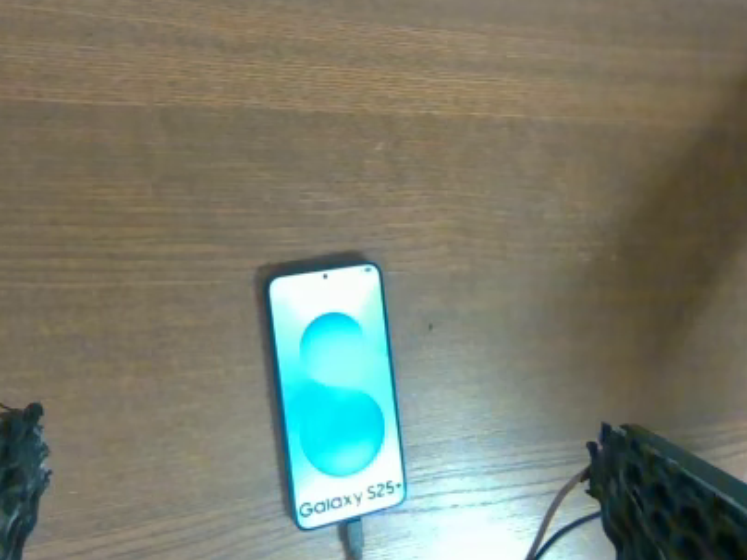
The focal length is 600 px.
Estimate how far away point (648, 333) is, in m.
0.468
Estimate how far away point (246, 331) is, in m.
0.365
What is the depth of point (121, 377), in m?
0.341
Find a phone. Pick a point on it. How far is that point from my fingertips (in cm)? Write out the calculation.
Where the fingertips would meet: at (324, 452), depth: about 9.5 cm
Phone: at (326, 304), depth: about 37.2 cm
Forward = object depth - fingertip depth = 37.2 - 9.5 = 27.7 cm
Right of the fingertips: about -0.1 cm
Down from the fingertips: about 0.6 cm
Straight-line distance = sqrt(forward^2 + right^2 + down^2) = sqrt(27.7^2 + (-0.1)^2 + 0.6^2) = 27.7 cm
